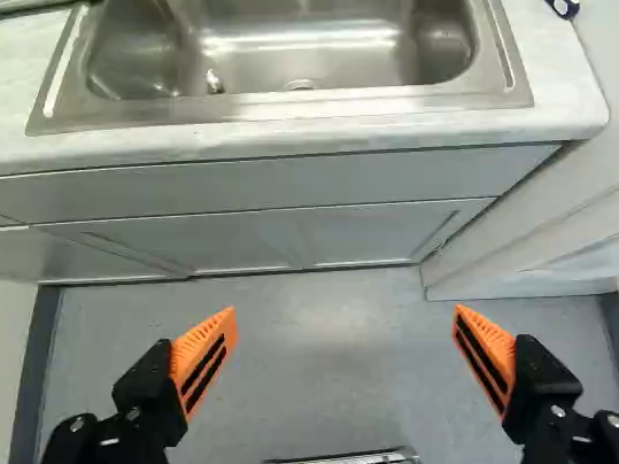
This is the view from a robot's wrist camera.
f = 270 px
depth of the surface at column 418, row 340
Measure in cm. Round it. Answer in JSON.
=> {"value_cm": 102}
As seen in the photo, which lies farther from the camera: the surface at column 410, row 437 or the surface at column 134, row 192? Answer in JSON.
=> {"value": "surface at column 410, row 437"}
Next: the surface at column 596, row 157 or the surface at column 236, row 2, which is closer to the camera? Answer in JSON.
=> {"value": "surface at column 596, row 157"}
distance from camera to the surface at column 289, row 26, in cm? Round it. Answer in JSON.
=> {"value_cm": 65}
